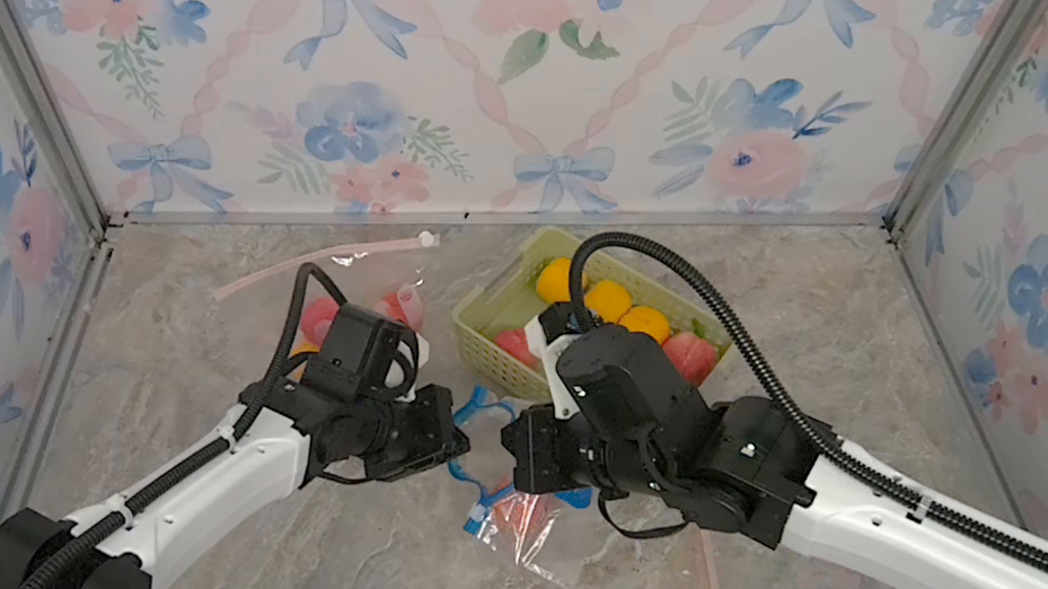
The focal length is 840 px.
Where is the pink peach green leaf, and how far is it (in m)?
(526, 512), 0.756 m
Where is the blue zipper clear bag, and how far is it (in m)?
(529, 529), 0.760 m
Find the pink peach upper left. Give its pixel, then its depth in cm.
(510, 344), 100.7 cm
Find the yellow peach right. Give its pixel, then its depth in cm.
(645, 321), 104.1 cm
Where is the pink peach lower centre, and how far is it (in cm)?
(322, 313), 97.0 cm
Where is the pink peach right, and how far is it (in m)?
(695, 359), 1.001 m
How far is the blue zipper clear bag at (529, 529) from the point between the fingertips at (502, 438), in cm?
8.9
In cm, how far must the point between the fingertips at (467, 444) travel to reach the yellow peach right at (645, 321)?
31.3
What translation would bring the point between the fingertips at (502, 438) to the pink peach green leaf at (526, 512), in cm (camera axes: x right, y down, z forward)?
2.2, 6.8, 0.8
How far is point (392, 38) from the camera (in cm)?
104.1
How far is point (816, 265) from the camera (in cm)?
117.8
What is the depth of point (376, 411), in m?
0.73
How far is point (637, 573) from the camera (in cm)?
90.2
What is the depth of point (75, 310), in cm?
117.2
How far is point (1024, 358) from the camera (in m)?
1.00
